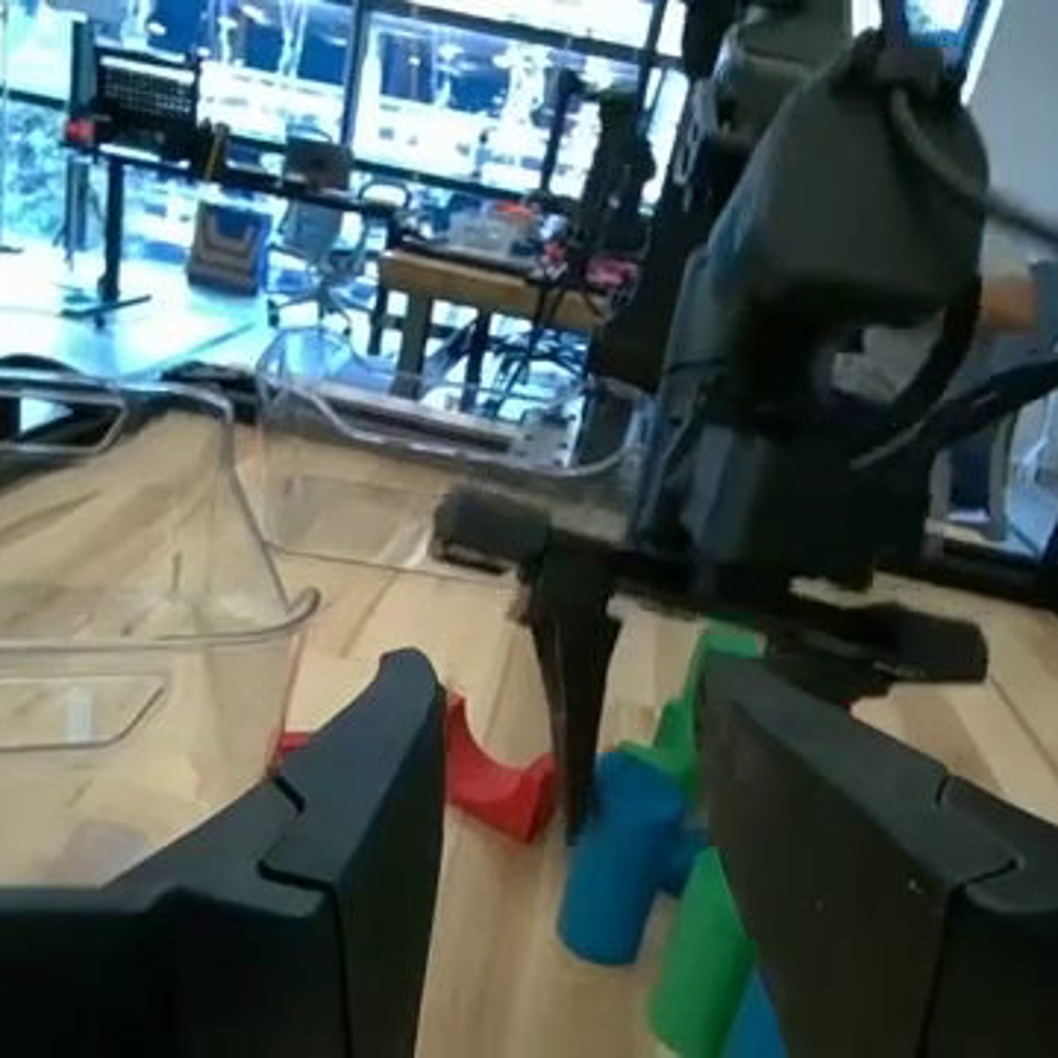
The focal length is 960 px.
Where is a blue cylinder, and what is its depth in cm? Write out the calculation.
Location: (639, 806)
Edge pixels: (593, 958), (647, 766)
Size in pixels = √((647 − 593)² + (958 − 766)²) = 199 px
Physical size ≈ 6.3 cm
Depth = focal length × physical size / size in pixels = 960 × 6.3 / 199 = 30.4 cm
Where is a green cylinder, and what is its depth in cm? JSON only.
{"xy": [712, 953], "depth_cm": 26.8}
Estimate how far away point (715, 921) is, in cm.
26.5
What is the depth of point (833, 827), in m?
0.074
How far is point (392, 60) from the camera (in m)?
3.247
